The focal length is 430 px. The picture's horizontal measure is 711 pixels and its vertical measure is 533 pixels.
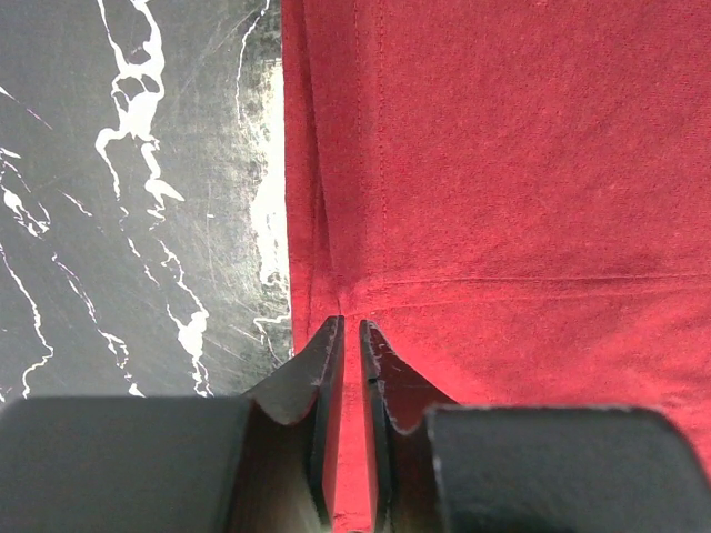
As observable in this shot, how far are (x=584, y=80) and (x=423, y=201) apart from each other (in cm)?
6.1

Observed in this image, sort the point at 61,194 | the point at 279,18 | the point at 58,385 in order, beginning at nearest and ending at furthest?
the point at 279,18, the point at 61,194, the point at 58,385

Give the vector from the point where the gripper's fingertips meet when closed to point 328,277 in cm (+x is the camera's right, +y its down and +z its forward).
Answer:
(-0.9, -1.7, 1.9)

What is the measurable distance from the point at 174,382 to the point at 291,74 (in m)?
0.156

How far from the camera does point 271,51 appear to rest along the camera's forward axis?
131mm

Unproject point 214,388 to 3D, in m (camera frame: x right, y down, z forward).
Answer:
(-0.070, 0.058, 0.213)

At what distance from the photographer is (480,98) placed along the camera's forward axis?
0.442 feet

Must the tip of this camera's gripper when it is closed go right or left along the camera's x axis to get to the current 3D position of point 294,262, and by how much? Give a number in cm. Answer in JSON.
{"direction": "left", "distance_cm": 2.2}

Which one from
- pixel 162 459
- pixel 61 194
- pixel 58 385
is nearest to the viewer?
pixel 162 459

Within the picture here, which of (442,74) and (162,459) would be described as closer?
(162,459)

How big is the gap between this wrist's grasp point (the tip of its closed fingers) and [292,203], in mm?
49

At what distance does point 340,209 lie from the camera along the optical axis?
0.155 meters

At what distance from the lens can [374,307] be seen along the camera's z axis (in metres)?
0.173

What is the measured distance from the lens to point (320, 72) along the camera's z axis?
132mm

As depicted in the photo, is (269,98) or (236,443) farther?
(269,98)

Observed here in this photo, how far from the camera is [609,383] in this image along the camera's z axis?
7.79 inches

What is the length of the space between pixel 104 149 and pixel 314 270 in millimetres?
84

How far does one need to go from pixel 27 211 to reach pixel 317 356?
134mm

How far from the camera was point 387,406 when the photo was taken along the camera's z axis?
0.248 ft

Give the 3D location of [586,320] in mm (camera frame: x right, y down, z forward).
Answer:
(96, 21, 180)

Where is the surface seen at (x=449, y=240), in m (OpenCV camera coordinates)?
(0.034, -0.011, 0.160)

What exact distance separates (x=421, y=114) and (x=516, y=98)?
0.030 m

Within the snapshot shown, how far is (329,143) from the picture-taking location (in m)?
0.143

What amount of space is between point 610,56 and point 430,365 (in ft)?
0.429

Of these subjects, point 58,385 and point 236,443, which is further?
point 58,385

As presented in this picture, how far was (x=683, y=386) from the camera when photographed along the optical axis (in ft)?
0.647

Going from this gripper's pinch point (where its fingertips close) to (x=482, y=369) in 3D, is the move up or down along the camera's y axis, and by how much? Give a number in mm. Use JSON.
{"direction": "down", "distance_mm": 25}
